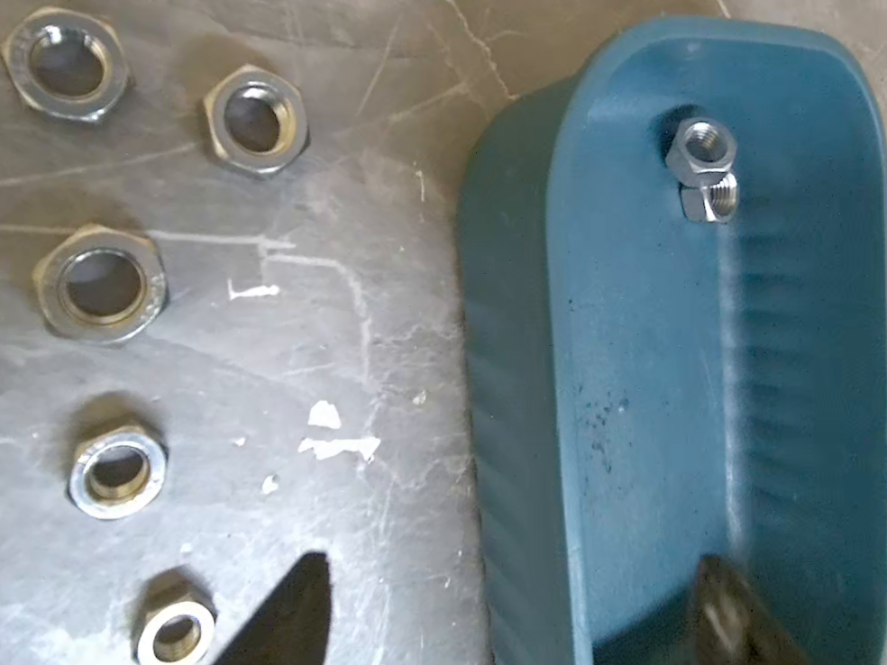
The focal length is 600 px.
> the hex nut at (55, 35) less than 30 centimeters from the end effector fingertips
yes
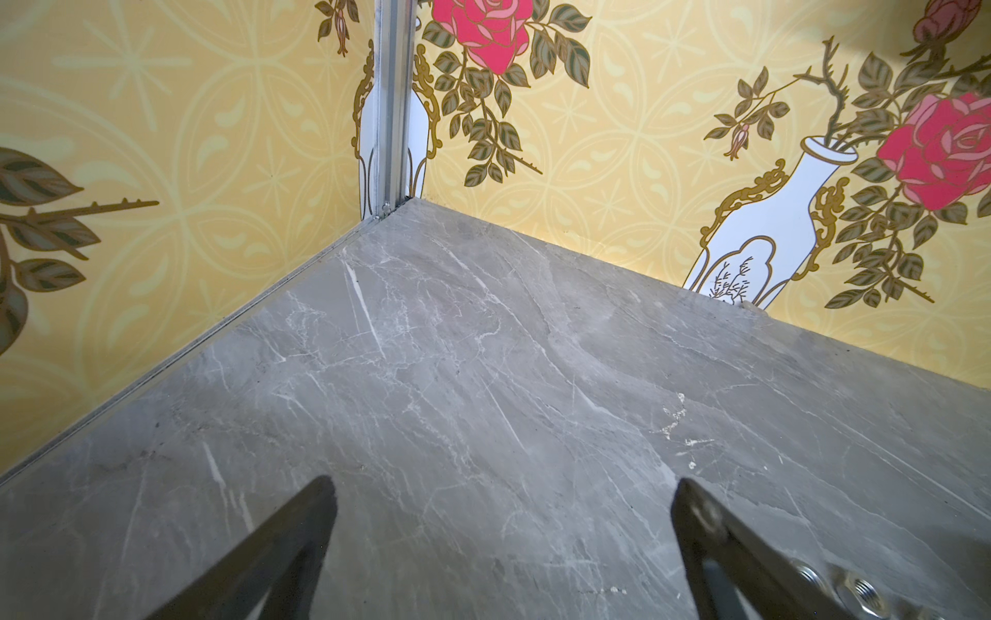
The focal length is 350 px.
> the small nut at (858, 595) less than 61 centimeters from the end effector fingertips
yes
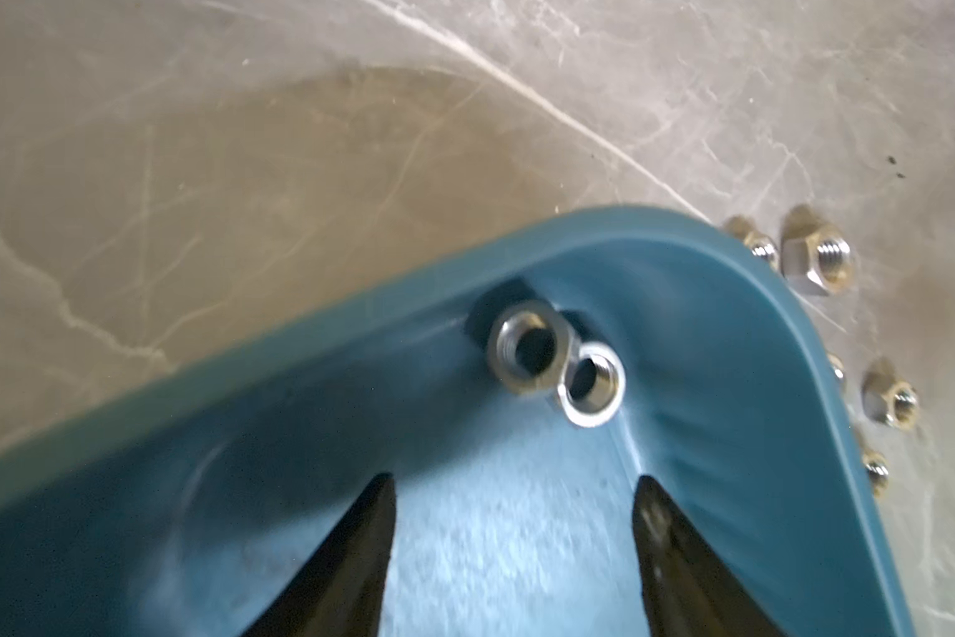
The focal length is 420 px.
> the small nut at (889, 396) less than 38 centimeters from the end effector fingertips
yes
